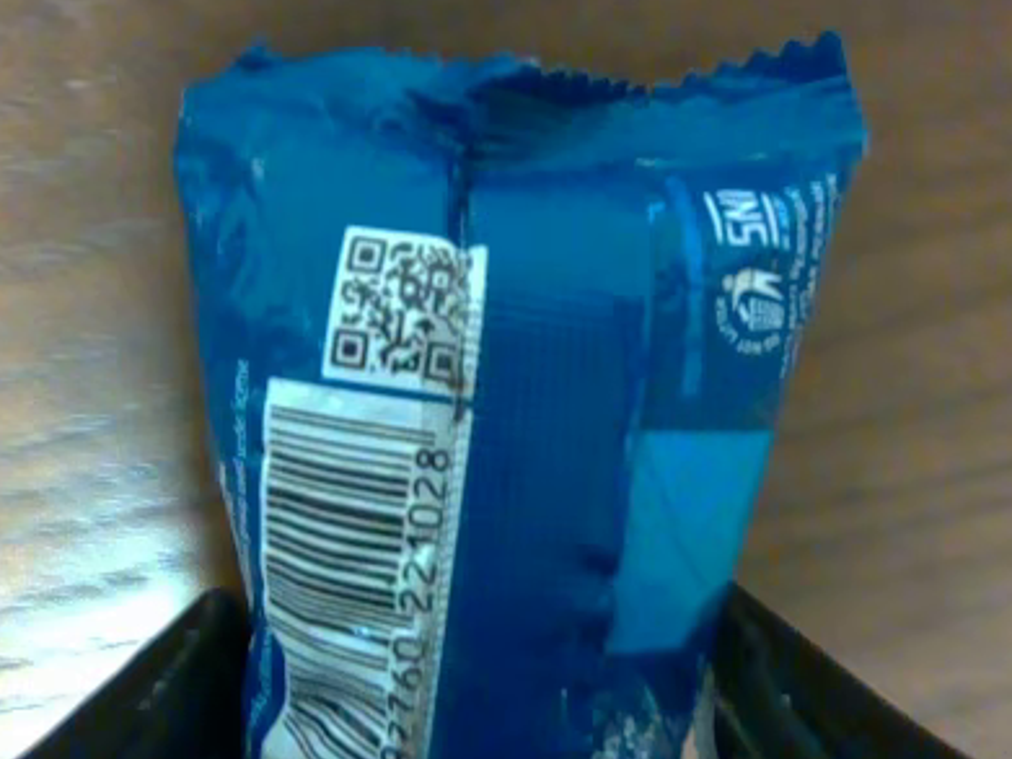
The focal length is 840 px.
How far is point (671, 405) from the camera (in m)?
0.067
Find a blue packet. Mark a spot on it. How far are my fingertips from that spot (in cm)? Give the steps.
Where the fingertips would meet: pixel (438, 652), depth ≈ 9.5 cm
Blue packet: pixel (508, 242), depth ≈ 6.4 cm
Forward = object depth − fingertip depth = 6.4 − 9.5 = -3.1 cm
Right of the fingertips ≈ 0.5 cm
Down from the fingertips ≈ -4.3 cm
Straight-line distance = √(forward² + right² + down²) = √((-3.1)² + 0.5² + (-4.3)²) = 5.3 cm
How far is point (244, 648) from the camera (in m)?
0.094
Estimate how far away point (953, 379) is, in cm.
9.6
